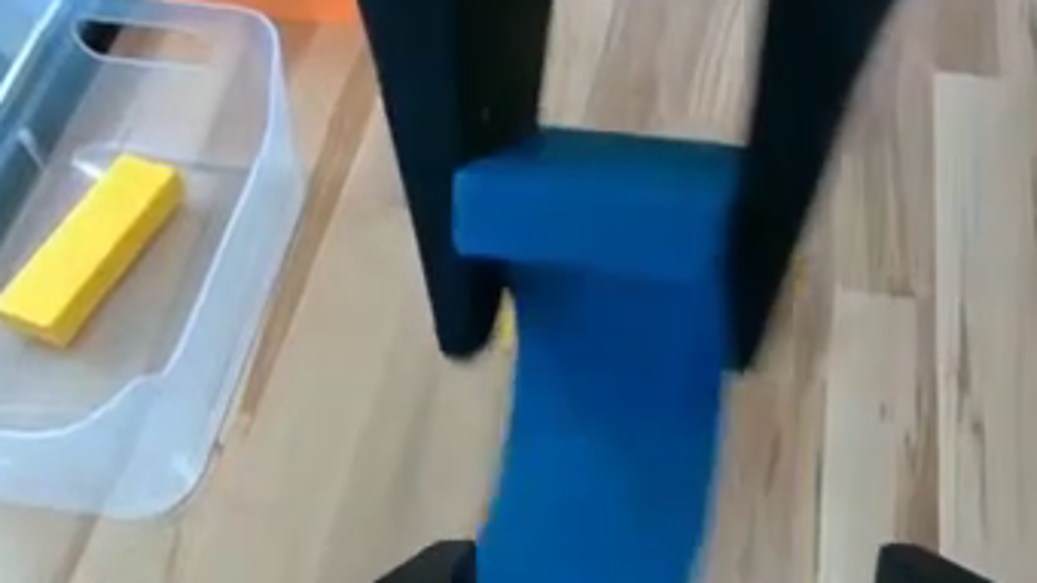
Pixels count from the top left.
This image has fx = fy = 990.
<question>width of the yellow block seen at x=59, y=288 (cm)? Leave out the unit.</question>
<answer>3.3</answer>
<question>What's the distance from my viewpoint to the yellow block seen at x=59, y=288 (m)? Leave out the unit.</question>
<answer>0.399</answer>
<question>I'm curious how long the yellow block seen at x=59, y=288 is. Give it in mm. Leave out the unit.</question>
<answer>93</answer>
